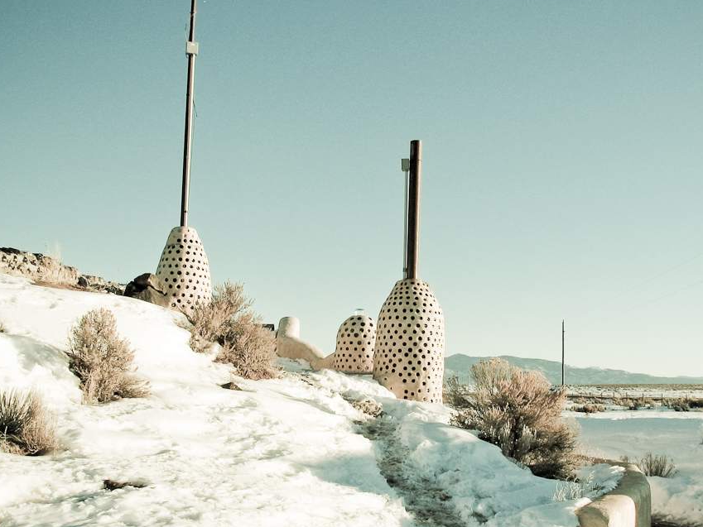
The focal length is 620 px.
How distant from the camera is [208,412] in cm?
615

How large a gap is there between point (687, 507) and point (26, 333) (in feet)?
33.2

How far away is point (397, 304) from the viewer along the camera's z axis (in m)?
12.0

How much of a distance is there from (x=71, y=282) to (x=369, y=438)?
17.1 ft

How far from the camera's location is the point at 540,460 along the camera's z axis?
7.61m

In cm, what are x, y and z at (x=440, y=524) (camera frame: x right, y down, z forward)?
(79, 233, 555)

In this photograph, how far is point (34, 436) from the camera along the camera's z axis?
4.26 meters

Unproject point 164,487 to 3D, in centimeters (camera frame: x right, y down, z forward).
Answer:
(-125, 150, 412)

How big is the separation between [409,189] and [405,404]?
19.4 feet

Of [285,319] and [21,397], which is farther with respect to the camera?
[285,319]

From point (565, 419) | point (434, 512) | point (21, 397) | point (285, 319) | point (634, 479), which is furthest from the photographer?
point (285, 319)

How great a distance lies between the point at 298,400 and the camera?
7.95 metres

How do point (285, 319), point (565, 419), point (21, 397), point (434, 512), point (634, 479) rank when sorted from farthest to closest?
point (285, 319) > point (565, 419) > point (634, 479) > point (434, 512) > point (21, 397)

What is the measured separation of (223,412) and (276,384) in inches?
100.0

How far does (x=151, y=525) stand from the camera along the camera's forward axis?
3.52m

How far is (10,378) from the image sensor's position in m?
4.95

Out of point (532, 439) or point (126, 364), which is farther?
point (532, 439)

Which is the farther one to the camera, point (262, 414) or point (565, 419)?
point (565, 419)

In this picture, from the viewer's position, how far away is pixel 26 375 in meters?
5.18

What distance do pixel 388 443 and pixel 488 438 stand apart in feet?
4.37

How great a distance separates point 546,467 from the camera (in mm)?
7523

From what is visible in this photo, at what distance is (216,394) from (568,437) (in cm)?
451

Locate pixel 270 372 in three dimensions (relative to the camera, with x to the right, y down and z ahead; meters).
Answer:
(-1.21, 1.62, 9.18)
